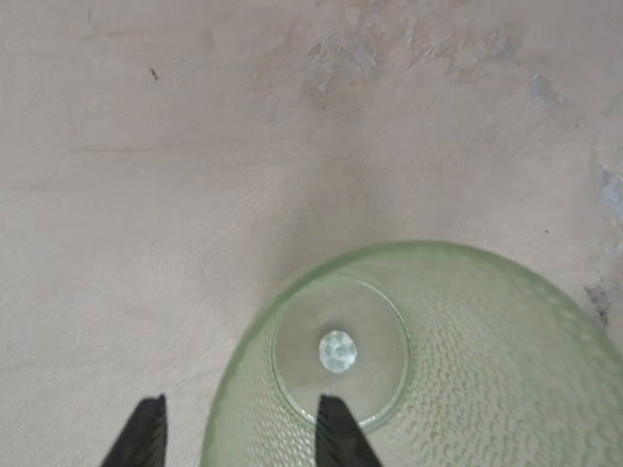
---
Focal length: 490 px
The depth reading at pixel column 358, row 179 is 18.9 centimetres.
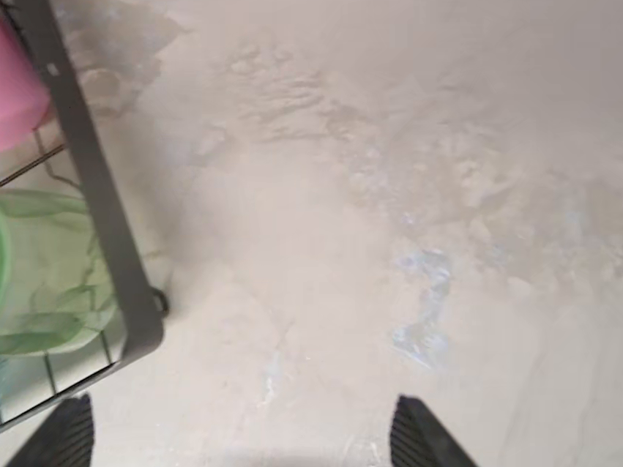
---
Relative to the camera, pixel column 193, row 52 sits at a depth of 30.2 centimetres.
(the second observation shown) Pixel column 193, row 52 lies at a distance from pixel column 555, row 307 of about 24.5 centimetres.
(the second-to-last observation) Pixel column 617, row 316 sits 20.0 centimetres from the camera.
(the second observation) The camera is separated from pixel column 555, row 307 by 27.9 centimetres.
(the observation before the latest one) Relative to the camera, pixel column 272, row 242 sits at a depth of 18.6 centimetres.
